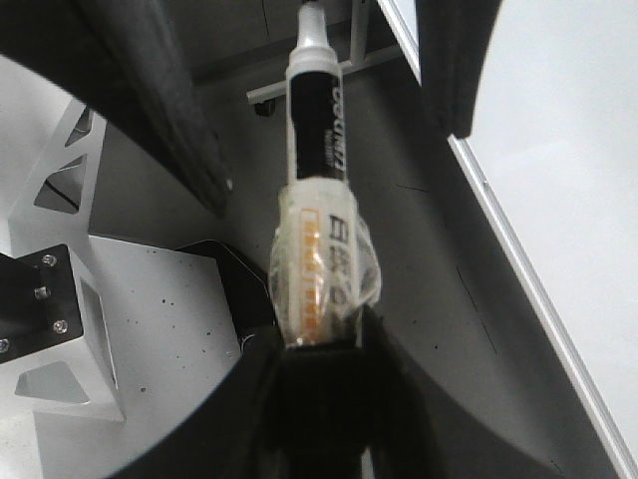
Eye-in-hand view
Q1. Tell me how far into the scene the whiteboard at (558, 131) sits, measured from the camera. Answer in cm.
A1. That's 39.4 cm.

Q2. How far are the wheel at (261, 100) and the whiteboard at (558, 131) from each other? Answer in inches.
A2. About 37.3 in, straight-line.

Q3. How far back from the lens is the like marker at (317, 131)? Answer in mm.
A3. Depth: 122 mm.

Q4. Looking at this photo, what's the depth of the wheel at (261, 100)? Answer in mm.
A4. That's 1248 mm.

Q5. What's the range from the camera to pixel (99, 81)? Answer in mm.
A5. 105 mm.

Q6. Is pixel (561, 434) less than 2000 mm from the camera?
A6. yep

